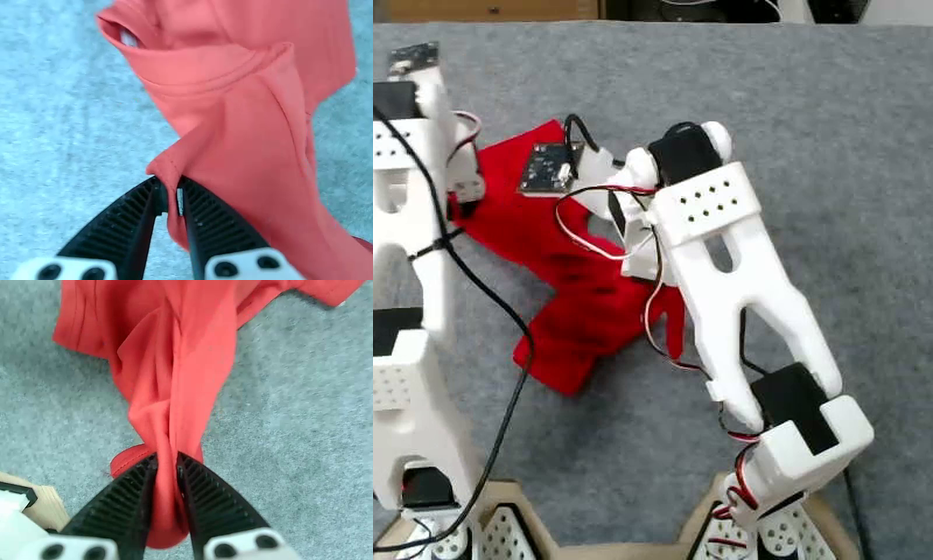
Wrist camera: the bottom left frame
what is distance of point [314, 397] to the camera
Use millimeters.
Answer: Around 227 mm.
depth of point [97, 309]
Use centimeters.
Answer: The depth is 17.5 cm.
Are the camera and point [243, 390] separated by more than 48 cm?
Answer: No.
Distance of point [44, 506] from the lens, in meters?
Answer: Close to 0.265 m.
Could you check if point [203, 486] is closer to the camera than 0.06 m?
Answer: No.
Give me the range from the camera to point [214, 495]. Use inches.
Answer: I'd estimate 3.9 in.
